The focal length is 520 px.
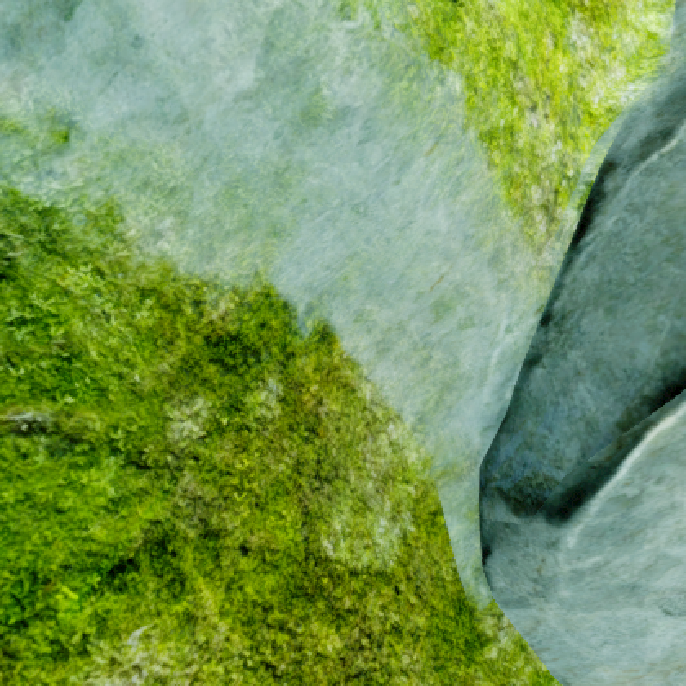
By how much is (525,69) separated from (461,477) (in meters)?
1.18

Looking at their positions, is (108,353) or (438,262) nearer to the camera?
(108,353)

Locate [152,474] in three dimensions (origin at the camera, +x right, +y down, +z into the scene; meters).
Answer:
(-0.37, 0.25, 1.09)

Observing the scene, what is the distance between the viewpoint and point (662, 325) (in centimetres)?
122

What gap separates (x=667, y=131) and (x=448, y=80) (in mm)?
768

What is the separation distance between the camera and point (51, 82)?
101cm

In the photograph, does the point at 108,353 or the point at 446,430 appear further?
the point at 446,430

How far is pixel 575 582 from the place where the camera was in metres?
1.43

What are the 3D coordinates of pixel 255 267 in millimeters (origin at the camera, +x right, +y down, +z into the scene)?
(-204, -187, 1240)

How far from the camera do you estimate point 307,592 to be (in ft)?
4.12

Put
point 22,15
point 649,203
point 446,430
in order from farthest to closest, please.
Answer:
point 446,430, point 649,203, point 22,15

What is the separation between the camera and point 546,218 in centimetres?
143

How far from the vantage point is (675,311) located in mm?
1208

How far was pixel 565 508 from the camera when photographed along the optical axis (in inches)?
53.3

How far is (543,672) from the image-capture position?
1659 millimetres

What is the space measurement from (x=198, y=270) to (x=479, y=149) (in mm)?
731

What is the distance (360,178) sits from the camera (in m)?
1.16

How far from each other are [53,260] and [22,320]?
13cm

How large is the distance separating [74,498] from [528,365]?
1.14 meters

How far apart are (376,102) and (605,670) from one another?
5.49ft

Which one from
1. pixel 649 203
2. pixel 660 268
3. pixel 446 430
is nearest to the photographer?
pixel 660 268

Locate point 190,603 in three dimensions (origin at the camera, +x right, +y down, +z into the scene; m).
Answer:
(-0.29, 0.49, 1.11)
